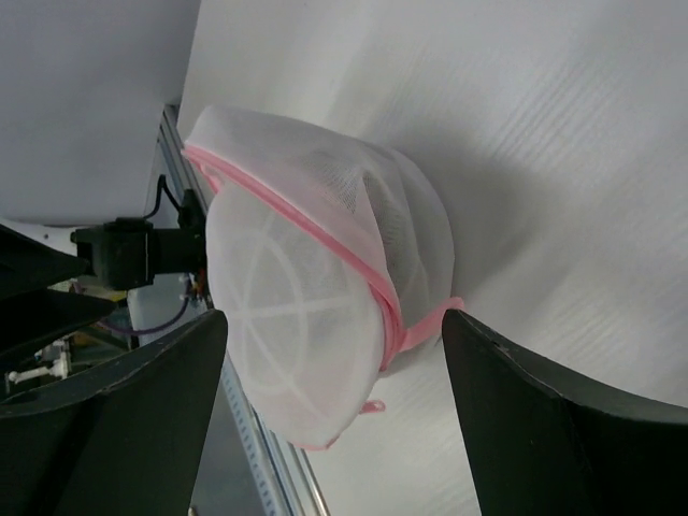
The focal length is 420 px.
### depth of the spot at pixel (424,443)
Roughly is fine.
275 mm

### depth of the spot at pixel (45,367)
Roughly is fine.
3058 mm

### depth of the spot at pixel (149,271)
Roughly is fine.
528 mm

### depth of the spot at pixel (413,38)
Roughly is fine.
260 mm

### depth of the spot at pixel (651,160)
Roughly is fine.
164 mm

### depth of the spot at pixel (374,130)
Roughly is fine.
295 mm

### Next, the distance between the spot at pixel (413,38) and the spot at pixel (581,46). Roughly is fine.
109 mm

